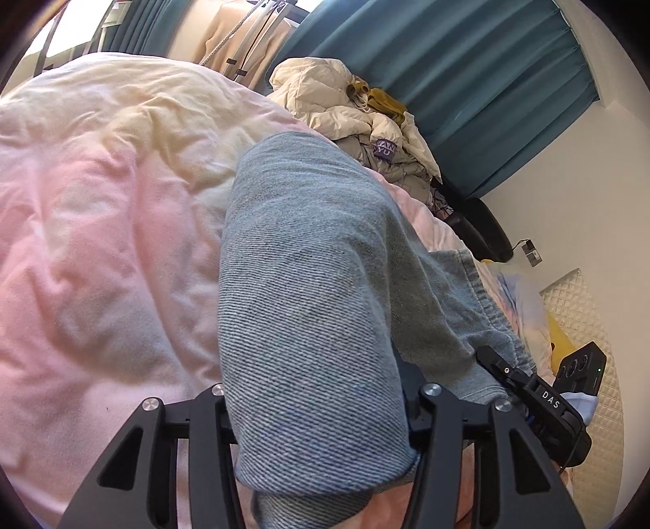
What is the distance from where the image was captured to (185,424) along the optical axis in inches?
2.56

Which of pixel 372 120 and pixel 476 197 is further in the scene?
pixel 476 197

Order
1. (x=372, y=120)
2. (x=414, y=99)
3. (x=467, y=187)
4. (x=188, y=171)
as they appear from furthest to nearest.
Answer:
(x=467, y=187)
(x=414, y=99)
(x=372, y=120)
(x=188, y=171)

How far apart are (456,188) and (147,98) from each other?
192.8cm

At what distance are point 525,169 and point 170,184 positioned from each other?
2.16m

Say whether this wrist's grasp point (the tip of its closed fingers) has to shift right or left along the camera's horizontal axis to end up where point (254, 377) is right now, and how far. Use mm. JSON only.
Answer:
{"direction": "left", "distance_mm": 21}

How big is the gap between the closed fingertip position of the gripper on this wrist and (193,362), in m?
0.08

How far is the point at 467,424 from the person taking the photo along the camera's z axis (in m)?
0.06

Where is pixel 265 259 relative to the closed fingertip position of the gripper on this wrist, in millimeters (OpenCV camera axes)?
(-22, -42, -37)

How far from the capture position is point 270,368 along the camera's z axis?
0.227 ft

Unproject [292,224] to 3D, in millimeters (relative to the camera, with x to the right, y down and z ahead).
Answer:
(-13, -22, 102)

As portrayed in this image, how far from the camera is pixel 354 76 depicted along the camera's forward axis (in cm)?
93.3

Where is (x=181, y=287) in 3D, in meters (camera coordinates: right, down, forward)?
(-0.099, 0.007, 0.152)

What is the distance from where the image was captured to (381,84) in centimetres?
102.2

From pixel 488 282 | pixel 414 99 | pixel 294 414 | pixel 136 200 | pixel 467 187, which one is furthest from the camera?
pixel 467 187

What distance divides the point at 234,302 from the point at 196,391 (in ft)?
0.27

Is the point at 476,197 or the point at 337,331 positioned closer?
the point at 337,331

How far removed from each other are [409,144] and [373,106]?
0.23m

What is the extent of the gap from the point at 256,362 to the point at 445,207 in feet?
5.37

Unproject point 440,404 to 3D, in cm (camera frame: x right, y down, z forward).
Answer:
(4.0, 4.4, 7.2)

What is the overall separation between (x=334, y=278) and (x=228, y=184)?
18.8 centimetres

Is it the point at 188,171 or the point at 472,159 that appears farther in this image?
the point at 472,159

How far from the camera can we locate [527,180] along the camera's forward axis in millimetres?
1285

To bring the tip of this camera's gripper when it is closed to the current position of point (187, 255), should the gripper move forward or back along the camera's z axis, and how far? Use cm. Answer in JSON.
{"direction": "forward", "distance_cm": 3.5}

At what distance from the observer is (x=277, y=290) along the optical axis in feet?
0.28

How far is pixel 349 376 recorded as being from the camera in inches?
2.71

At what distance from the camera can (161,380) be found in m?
0.11
